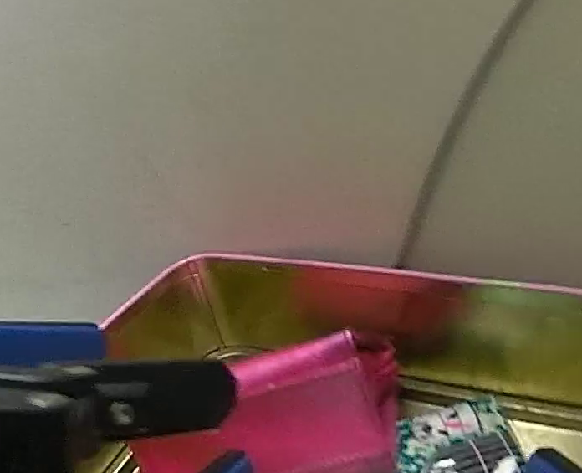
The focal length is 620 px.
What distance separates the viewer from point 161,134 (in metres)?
0.246

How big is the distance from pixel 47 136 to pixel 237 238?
0.105 m

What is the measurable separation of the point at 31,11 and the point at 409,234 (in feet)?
0.614

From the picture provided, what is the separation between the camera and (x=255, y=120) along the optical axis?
227mm

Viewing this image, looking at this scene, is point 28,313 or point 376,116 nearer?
point 376,116

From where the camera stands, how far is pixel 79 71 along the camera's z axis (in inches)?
9.60

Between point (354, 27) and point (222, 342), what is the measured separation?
16.1cm

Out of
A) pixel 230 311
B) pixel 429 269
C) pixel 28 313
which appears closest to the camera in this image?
pixel 429 269

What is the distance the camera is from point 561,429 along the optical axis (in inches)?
8.55

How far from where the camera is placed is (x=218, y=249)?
268 millimetres

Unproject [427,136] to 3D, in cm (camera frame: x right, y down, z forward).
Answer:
(4.6, -3.5, 20.6)

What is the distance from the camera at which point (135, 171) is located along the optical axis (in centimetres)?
26.1

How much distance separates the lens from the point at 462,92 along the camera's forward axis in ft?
0.632

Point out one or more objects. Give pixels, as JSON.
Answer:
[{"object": "patterned packet", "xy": [450, 469]}]

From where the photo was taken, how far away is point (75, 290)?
0.321 meters

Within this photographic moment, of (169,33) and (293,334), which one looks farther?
(293,334)

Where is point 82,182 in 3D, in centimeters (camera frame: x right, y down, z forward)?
(-9.9, -2.7, 27.6)

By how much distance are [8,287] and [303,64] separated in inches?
9.54
